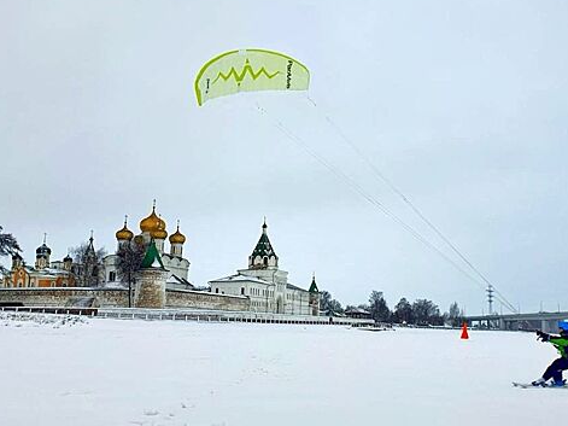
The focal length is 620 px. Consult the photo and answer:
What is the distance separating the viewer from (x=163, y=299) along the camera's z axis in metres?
66.2

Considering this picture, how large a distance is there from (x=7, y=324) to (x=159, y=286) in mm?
36632

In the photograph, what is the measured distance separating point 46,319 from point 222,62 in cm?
2415

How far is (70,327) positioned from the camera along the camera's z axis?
2820 centimetres

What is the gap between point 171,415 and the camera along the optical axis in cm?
642

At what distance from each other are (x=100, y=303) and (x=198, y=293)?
34.2ft

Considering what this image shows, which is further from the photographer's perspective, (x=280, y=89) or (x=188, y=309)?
(x=188, y=309)

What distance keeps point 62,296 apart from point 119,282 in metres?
11.5

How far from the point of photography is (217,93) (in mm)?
18067

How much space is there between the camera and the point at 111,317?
48591 millimetres

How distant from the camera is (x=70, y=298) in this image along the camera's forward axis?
67.8 metres

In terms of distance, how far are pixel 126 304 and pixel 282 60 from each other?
54.1 m

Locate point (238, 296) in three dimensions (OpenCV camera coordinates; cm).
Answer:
(-578, 1062, 8081)

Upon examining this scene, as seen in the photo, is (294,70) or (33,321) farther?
(33,321)

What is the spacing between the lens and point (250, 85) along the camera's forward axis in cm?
1785

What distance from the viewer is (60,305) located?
67668 millimetres

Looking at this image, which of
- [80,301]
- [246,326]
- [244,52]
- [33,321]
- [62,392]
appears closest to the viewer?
[62,392]

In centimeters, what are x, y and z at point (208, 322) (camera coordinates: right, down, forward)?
(-565, 823, 4769)

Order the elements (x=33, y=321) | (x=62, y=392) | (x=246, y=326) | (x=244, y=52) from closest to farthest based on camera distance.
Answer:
(x=62, y=392) → (x=244, y=52) → (x=33, y=321) → (x=246, y=326)

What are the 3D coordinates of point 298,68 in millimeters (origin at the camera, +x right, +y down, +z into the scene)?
(423, -4168, 17944)

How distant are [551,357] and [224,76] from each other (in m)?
11.7

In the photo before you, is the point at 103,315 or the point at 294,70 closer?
the point at 294,70

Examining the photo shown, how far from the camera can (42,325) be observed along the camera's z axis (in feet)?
97.3
